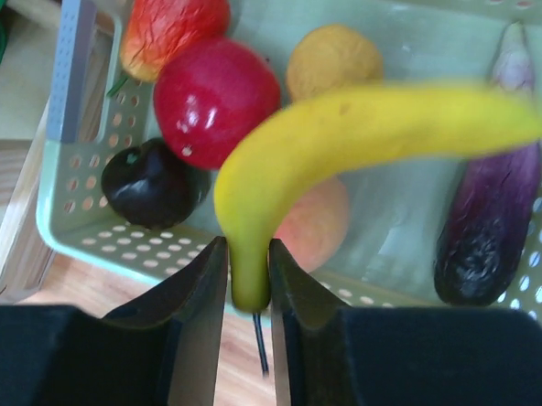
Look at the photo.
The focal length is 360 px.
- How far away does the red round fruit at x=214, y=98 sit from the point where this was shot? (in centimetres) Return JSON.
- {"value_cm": 19.2}
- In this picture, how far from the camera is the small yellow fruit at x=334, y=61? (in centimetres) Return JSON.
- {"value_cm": 18.7}
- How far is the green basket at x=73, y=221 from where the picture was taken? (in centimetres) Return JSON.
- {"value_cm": 22.7}
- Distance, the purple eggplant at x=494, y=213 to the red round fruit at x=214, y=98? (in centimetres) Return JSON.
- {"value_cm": 16.7}
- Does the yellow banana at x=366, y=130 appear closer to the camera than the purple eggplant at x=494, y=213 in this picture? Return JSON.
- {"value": true}
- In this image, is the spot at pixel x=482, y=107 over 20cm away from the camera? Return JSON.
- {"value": false}
